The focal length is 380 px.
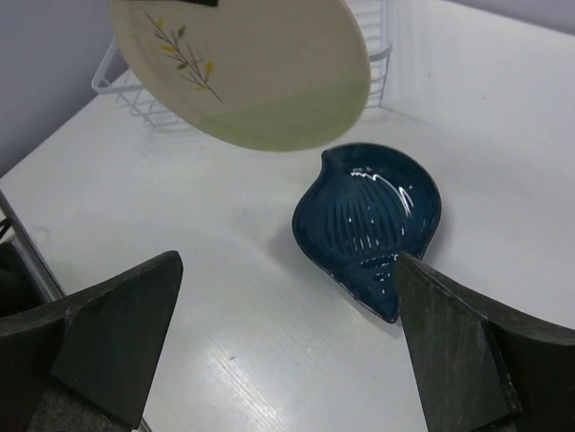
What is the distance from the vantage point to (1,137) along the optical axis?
66.3 centimetres

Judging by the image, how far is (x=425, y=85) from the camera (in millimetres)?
498

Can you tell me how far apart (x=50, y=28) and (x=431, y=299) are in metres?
0.76

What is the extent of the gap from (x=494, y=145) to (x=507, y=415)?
1.420 ft

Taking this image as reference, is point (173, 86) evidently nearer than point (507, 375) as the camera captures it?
No

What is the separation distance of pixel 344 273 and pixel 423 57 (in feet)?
1.13

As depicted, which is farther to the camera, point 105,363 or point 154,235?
point 154,235

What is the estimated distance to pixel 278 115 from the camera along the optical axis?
0.32m

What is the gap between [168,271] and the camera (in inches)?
5.43

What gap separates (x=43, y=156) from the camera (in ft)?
2.17

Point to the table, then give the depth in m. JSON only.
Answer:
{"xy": [244, 274], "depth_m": 0.443}

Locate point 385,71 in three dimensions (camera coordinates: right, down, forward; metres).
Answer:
(0.140, -0.205, 0.525)

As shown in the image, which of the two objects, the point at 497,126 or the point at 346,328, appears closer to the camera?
the point at 346,328

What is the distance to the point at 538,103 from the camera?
43.9 cm

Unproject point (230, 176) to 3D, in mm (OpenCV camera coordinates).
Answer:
(-79, -55, 520)

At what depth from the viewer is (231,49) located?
275 millimetres

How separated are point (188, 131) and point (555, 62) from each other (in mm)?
515

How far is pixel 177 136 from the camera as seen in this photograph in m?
0.59
